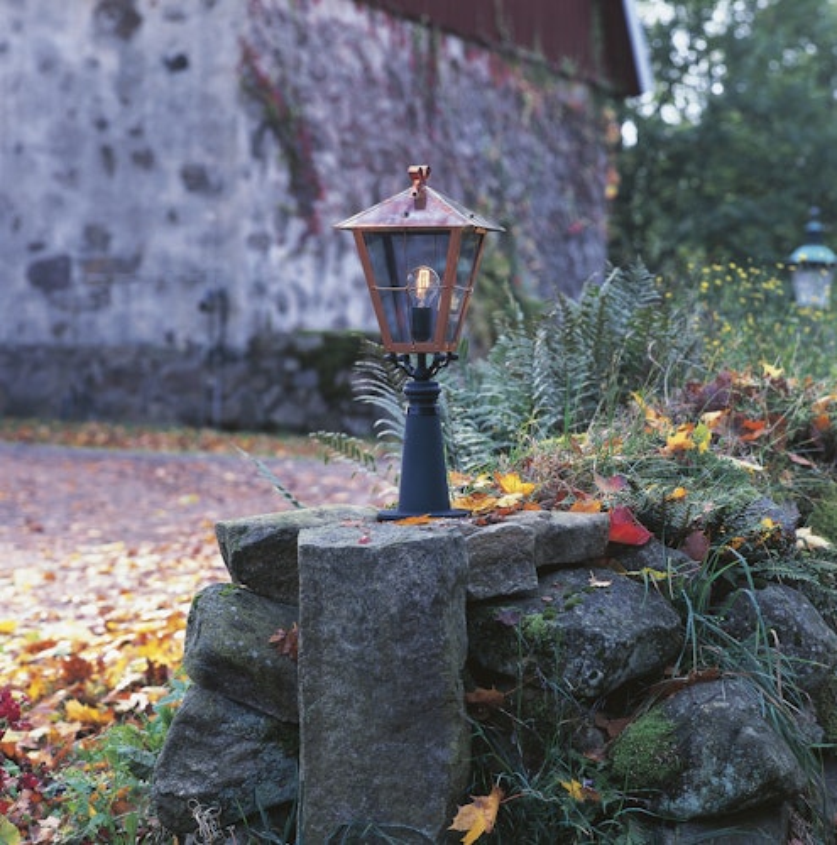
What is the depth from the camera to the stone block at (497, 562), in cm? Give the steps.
Opposite edges: (501, 523), (501, 597)
Physical span parallel to the image plane: about 18.1 cm
Span in pixels = 597 - 523 = 74 px
Focal length: about 1200 px
Depth = focal length * physical span / span in pixels = 1200 * 18.1 / 74 = 293.5 cm
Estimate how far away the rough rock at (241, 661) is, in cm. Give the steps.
Opposite edges: (205, 587), (295, 724)
Physical span parallel to the image plane: about 40.7 cm
Span in pixels = sqrt((295 - 205)^2 + (724 - 587)^2) = 164 px
Depth = focal length * physical span / span in pixels = 1200 * 40.7 / 164 = 297.8 cm
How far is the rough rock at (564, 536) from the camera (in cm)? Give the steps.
Opposite edges: (509, 520), (608, 516)
Physical span parallel to the image plane: about 25.7 cm
Span in pixels = sqrt((608 - 509)^2 + (520 - 516)^2) = 99 px
Depth = focal length * physical span / span in pixels = 1200 * 25.7 / 99 = 311.5 cm
